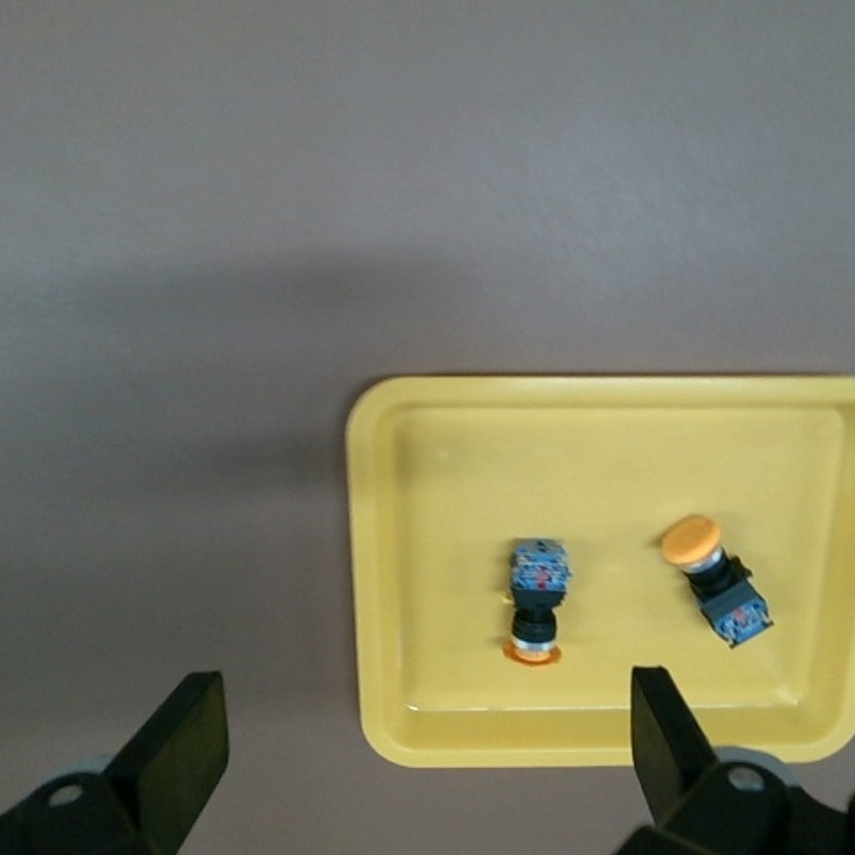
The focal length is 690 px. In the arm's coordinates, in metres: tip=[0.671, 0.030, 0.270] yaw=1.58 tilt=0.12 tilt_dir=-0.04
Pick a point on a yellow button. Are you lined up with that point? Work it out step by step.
Yellow button: at (690, 542)
Going straight down, the gripper lands at: (454, 424)
Error right in the picture ~ 0.143 m
Error up in the picture ~ -0.071 m
Picture right, in the arm's axes = (cos(yaw), sin(yaw)) = (cos(1.58), sin(1.58)) = (-0.009, 1.000)
Picture up, in the arm's axes = (-sin(yaw), cos(yaw)) = (-1.000, -0.009)
Move = error right * picture right + error up * picture up = 0.143 * (-0.009, 1.000) + (-0.071) * (-1.000, -0.009) = (0.070, 0.144) m
New position = tip + move = (0.671, 0.030) + (0.070, 0.144) = (0.741, 0.174) m
Distance to move = sqrt(0.070**2 + 0.144**2) = 0.160 m
Lined up (within 0.02 m)? 0.160 >= 0.02, so no
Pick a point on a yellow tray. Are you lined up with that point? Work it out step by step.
Yellow tray: at (467, 467)
Going straight down, the gripper lands at: (454, 424)
Error right in the picture ~ 0.008 m
Error up in the picture ~ -0.028 m
Picture right, in the arm's axes = (cos(yaw), sin(yaw)) = (cos(1.58), sin(1.58)) = (-0.009, 1.000)
Picture up, in the arm's axes = (-sin(yaw), cos(yaw)) = (-1.000, -0.009)
Move = error right * picture right + error up * picture up = 0.008 * (-0.009, 1.000) + (-0.028) * (-1.000, -0.009) = (0.028, 0.008) m
New position = tip + move = (0.671, 0.030) + (0.028, 0.008) = (0.699, 0.038) m
Distance to move = sqrt(0.028**2 + 0.008**2) = 0.029 m
Lined up (within 0.02 m)? 0.029 >= 0.02, so no
